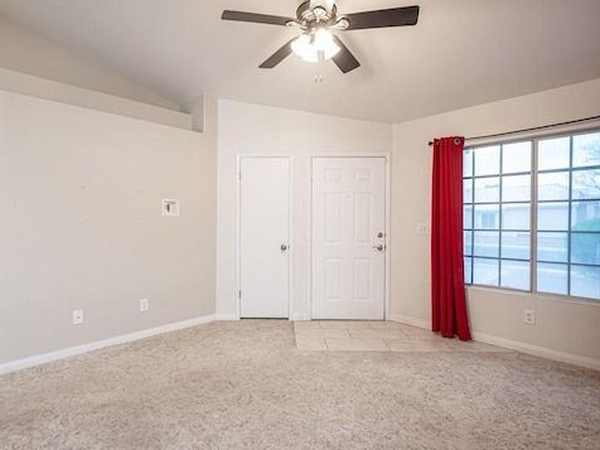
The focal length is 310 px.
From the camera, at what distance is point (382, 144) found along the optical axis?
4115mm

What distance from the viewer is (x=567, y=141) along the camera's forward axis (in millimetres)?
3161

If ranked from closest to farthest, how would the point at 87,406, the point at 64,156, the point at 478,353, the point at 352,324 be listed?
the point at 87,406 → the point at 64,156 → the point at 478,353 → the point at 352,324

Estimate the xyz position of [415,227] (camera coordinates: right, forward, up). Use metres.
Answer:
(1.38, 3.97, -0.03)

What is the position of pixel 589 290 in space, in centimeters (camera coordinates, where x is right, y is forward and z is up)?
(255, 305, -58)

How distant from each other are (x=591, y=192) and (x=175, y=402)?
3882 mm

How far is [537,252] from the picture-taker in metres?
3.31

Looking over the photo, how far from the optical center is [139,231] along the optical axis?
322cm

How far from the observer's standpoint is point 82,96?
300cm

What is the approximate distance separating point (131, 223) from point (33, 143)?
110 cm

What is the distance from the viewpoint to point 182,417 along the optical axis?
195cm

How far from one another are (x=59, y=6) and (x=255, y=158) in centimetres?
236

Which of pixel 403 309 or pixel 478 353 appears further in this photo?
pixel 403 309

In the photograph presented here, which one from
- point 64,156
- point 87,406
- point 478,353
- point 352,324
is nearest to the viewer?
point 87,406

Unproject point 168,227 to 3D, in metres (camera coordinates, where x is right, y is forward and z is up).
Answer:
(-1.54, 3.47, -0.03)

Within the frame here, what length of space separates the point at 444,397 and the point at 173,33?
370cm

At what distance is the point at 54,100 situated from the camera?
9.27ft

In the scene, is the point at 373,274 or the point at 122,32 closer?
the point at 122,32

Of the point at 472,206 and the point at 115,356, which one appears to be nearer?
the point at 115,356

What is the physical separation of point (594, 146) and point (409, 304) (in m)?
2.32

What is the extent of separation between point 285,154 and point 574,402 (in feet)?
11.2

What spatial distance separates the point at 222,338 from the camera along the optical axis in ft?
10.9

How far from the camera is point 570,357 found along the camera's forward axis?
3.06 meters
